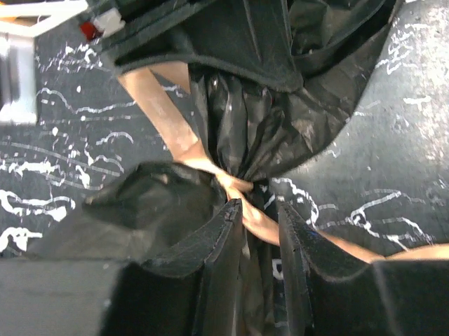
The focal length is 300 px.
how much left or right till im lined up with the tan ribbon located at (139, 83)
Answer in centimeters.
10.2 cm left
depth from camera for the tan ribbon located at (139, 83)
Answer in centimeters.
about 25.5 cm
